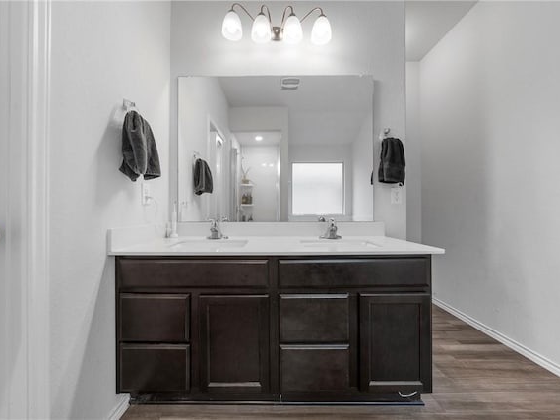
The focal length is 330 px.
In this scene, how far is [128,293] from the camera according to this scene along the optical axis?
1581 mm

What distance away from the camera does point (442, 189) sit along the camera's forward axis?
332 cm

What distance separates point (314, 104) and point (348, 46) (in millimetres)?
477

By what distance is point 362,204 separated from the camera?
2313 mm

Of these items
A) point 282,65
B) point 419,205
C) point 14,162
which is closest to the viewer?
point 14,162

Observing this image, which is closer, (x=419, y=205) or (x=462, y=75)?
(x=462, y=75)

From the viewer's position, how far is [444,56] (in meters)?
3.25

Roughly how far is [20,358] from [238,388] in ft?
3.04

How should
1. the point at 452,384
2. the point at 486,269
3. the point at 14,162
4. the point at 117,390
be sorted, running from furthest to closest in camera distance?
the point at 486,269 → the point at 452,384 → the point at 117,390 → the point at 14,162

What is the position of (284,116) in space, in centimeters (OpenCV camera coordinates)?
(3, -65, 229)

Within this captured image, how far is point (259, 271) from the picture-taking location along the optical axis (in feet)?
5.26

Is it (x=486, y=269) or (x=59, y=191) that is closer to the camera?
(x=59, y=191)

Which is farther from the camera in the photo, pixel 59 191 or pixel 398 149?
pixel 398 149

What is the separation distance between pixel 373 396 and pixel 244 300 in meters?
0.83

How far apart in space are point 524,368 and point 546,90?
176 centimetres

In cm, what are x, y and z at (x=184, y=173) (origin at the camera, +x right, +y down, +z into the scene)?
(-67, -25, 228)

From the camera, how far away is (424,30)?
10.1 feet

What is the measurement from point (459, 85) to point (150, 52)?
265 cm

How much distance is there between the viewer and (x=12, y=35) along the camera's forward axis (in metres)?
1.01

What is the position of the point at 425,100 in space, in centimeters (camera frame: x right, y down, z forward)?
(156, -117, 356)

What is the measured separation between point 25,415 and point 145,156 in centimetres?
110

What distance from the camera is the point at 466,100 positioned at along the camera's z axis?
2947mm

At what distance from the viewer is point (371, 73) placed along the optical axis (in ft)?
7.58
